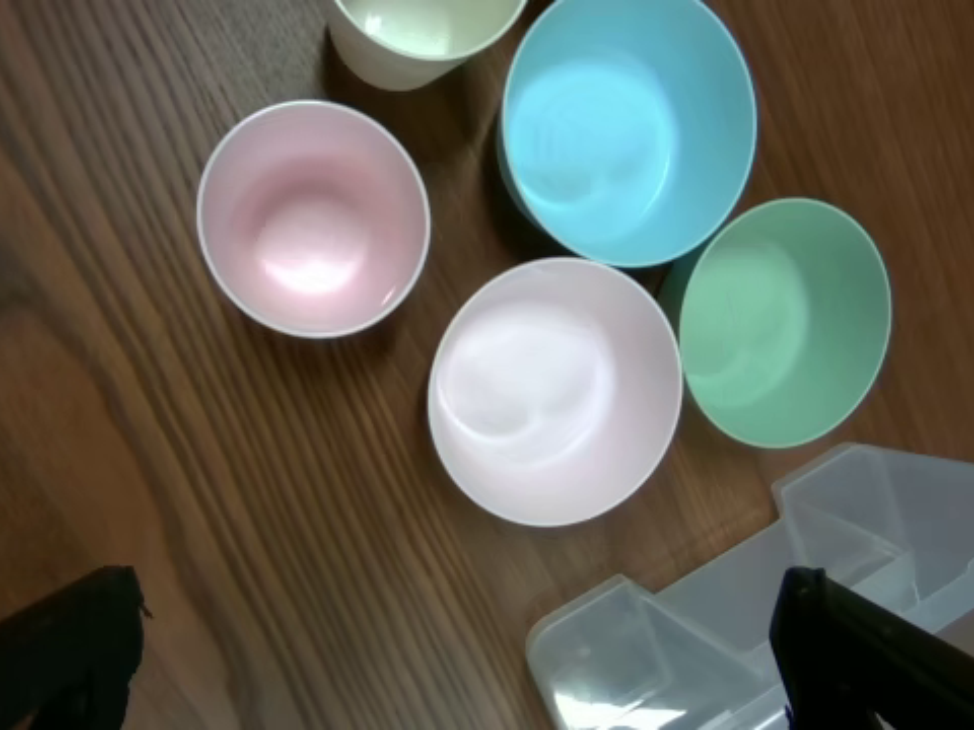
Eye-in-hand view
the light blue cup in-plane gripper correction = right 8.3 centimetres, then up 4.0 centimetres
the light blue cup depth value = 32.4 centimetres
